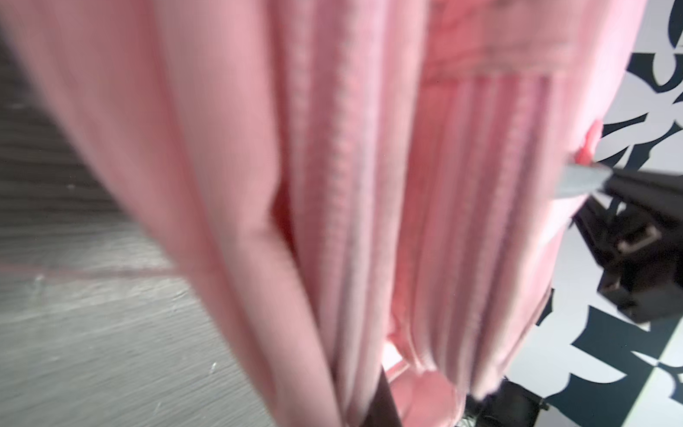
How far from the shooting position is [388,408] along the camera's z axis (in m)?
0.070

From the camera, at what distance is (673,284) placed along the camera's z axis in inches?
7.05

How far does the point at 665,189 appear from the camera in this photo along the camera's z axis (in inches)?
6.93

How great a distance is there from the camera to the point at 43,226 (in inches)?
3.22

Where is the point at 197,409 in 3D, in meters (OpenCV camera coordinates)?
(-0.072, 0.092, 0.144)

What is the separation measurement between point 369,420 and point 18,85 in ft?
0.376

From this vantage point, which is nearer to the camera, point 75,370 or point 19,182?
point 19,182

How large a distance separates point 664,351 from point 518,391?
0.361 m

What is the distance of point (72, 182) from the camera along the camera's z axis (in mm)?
83

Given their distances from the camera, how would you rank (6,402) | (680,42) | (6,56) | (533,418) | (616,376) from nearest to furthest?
1. (6,56)
2. (6,402)
3. (533,418)
4. (680,42)
5. (616,376)

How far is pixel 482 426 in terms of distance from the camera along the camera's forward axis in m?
0.464

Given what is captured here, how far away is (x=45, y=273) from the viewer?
86 mm

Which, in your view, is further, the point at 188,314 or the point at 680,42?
the point at 680,42

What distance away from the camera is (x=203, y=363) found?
138 mm

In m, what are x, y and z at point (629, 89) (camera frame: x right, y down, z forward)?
(0.589, -0.237, 0.596)

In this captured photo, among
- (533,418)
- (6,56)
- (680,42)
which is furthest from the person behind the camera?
(680,42)

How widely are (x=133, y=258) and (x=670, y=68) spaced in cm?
88.3

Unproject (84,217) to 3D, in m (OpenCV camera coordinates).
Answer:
(-0.079, 0.001, 0.088)

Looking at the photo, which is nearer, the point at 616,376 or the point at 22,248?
the point at 22,248

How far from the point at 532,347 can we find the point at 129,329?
859mm

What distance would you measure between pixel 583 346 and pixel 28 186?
0.892 m

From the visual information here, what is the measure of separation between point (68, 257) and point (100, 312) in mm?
22

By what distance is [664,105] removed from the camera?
56.5cm
